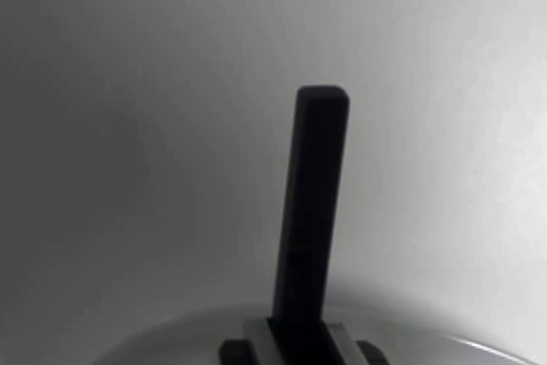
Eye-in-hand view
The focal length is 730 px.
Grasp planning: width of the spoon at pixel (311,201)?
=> 11 mm.
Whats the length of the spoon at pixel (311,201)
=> 55 mm.
